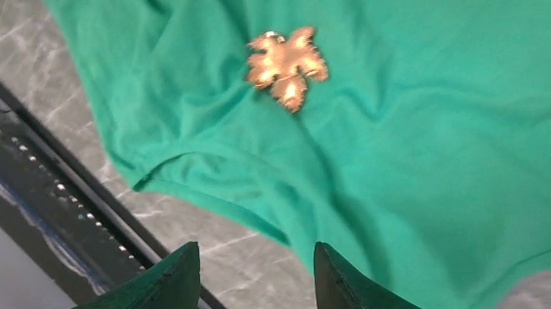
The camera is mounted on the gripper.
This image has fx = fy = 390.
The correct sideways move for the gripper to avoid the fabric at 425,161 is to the left.
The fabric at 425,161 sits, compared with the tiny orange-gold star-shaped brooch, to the right in the photo.
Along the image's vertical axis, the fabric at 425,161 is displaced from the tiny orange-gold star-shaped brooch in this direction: down.
